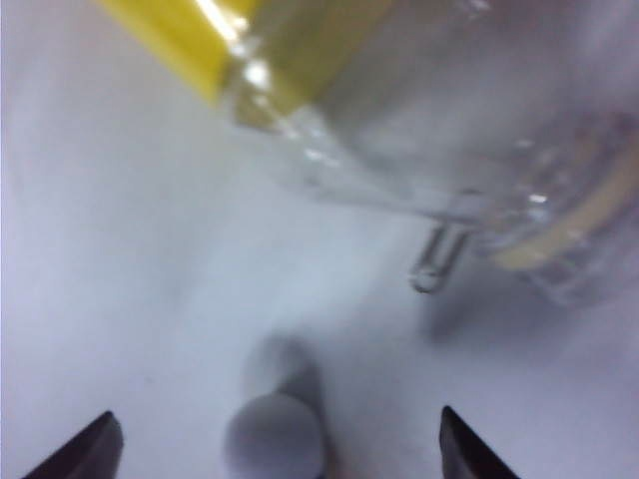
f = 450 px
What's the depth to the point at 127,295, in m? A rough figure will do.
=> 0.14m.
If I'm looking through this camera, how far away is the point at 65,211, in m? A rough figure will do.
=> 0.13m.
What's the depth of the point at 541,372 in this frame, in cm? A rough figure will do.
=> 12cm.
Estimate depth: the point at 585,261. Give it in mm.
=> 82mm.
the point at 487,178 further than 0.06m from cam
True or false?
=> True.
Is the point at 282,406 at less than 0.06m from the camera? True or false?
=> False.
